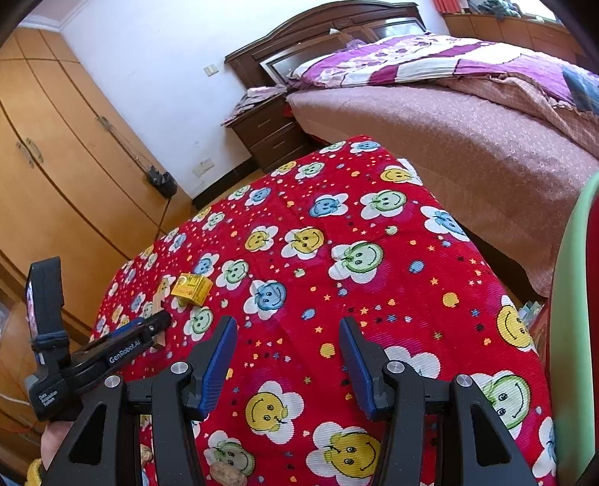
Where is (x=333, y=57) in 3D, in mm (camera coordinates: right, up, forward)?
(238, 1238, 1236)

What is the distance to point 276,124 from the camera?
1.50 meters

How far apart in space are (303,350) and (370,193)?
0.450 ft

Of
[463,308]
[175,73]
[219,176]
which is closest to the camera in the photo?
[463,308]

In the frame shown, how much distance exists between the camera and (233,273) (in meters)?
0.22

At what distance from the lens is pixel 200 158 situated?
69.33 inches

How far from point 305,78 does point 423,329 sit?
158.9 centimetres

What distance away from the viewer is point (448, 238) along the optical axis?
0.13 m

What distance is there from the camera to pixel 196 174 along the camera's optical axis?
182.2 centimetres

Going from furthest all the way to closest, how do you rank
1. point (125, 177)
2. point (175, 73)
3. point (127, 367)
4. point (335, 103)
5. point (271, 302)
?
point (175, 73)
point (125, 177)
point (335, 103)
point (127, 367)
point (271, 302)

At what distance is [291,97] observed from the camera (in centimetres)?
139.3

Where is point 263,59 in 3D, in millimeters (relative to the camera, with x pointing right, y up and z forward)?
(-260, 1434, 1455)

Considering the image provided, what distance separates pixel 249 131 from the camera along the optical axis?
4.857 ft

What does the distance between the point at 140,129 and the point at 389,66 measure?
176.1cm

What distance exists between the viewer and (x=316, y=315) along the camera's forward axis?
0.15m

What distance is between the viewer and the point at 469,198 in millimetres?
491

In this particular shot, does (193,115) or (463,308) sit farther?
(193,115)

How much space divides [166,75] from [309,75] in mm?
1091

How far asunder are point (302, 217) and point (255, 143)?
1502mm

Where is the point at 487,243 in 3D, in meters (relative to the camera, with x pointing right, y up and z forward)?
(0.499, 0.007, 0.494)

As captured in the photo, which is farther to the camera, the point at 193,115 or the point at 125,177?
the point at 193,115

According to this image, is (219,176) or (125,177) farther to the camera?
(219,176)

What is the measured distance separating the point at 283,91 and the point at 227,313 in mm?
1668
